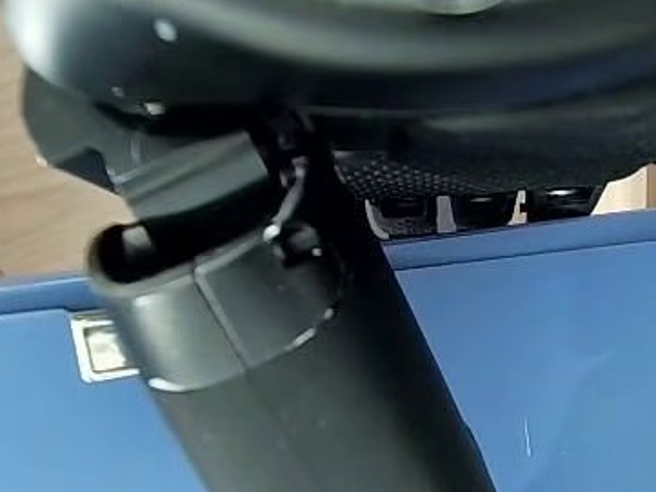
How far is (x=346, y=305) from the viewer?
7.5cm

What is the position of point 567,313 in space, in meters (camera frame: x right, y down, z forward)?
(0.057, 0.016, 0.125)

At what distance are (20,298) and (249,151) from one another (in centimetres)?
10.0

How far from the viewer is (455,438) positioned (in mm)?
86

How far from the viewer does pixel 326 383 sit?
0.08 meters

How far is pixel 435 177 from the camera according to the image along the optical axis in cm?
8.7

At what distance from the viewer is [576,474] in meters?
0.12

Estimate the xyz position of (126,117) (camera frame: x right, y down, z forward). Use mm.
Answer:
(-26, -16, 81)

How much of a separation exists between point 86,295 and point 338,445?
91 millimetres

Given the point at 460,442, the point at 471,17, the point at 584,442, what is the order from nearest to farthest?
the point at 471,17, the point at 460,442, the point at 584,442

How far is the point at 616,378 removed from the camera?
0.12 m

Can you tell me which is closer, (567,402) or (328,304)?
(328,304)

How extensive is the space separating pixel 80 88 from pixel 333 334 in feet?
0.15

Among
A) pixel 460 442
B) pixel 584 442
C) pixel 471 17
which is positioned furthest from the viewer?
pixel 584 442

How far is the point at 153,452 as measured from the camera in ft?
0.44

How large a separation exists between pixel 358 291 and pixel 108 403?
8.9 cm

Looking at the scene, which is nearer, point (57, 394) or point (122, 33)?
point (122, 33)

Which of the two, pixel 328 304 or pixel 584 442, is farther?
pixel 584 442

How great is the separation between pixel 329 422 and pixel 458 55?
50 millimetres

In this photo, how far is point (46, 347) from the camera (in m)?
0.14

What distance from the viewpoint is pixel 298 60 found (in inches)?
2.66

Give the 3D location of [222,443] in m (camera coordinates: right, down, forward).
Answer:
(-0.015, 0.029, 0.079)
